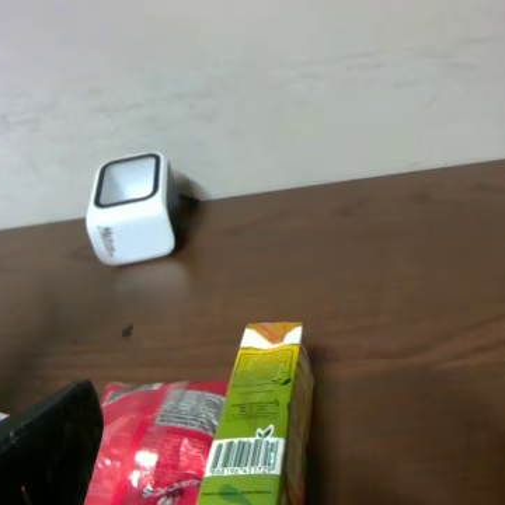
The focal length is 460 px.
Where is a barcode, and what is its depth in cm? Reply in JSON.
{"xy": [244, 456], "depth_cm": 21.5}
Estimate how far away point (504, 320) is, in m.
0.345
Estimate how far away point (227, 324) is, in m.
0.393
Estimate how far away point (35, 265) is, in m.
0.542
